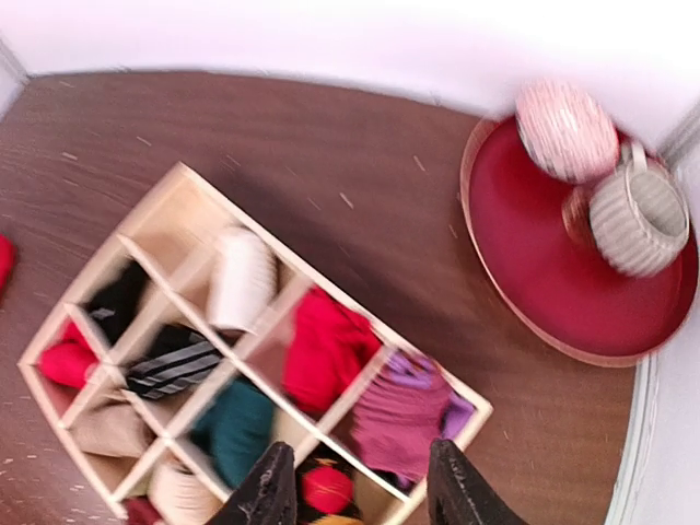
Which would the camera see as farther away: the spot at pixel <233, 196> or the spot at pixel <381, 333>? Return JSON.
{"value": "spot at pixel <233, 196>"}
Can you tell how far the spot at pixel <199, 353> is from the camera? In cm, please. Return JSON.
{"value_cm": 28.5}
Depth to the spot at pixel <468, 152>, please. In cm, please. Return JSON.
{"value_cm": 35.4}
What distance separates the spot at pixel <129, 490> from the spot at pixel <233, 196>? In cm, please. Return JSON.
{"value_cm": 30.1}
Please report the distance between the lens and the spot at pixel <127, 106>. In cm, please. Return JSON.
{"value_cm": 44.2}
